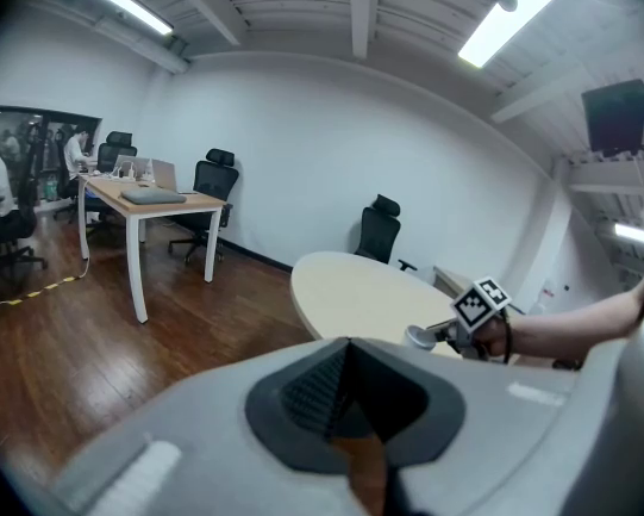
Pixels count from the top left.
[request] Depth reading at the table at [350, 294]? Tell me briefly.
[reply] From the lens, the table at [350, 294] is about 0.61 metres away.
